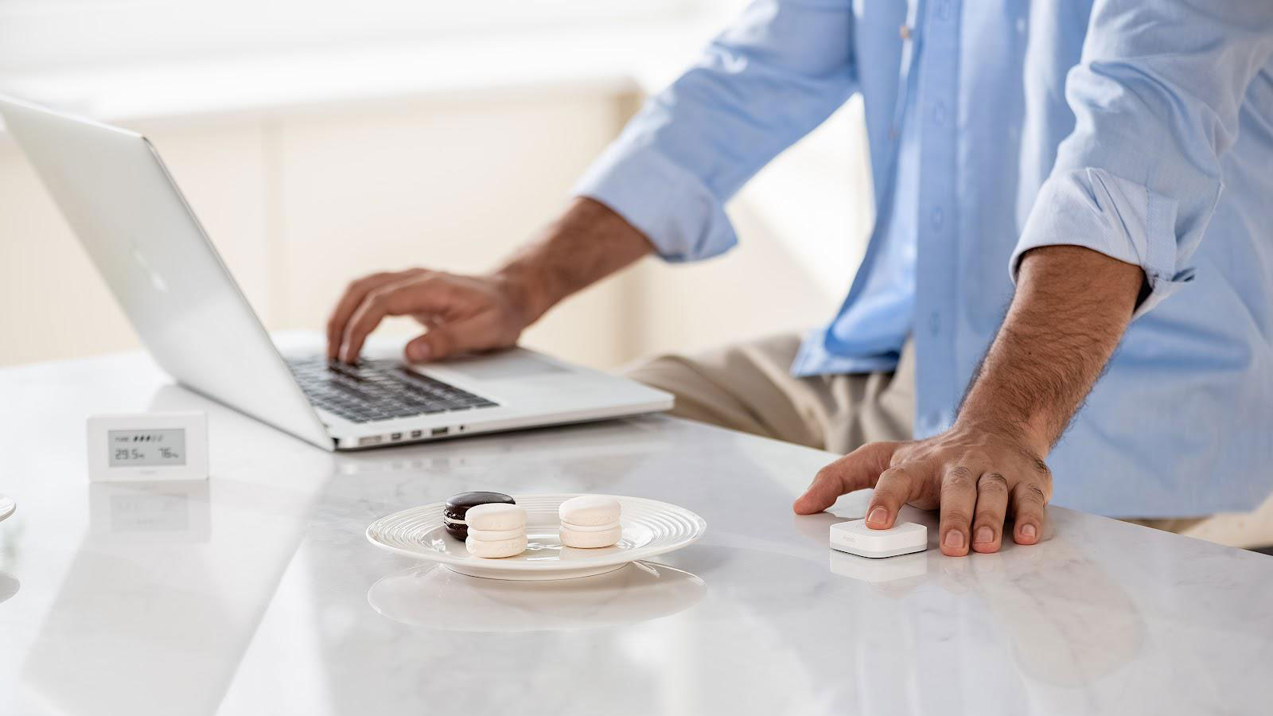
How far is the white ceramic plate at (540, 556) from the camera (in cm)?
164.1
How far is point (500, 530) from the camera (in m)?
1.61
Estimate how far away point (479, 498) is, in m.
1.64
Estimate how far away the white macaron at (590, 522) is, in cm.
162.3
